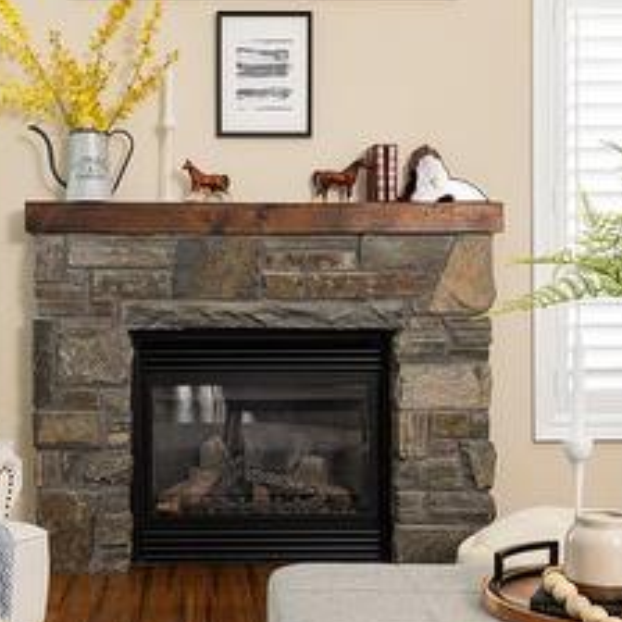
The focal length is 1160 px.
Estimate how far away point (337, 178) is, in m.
4.219
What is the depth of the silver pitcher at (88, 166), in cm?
419.1
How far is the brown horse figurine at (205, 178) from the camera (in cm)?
418.0
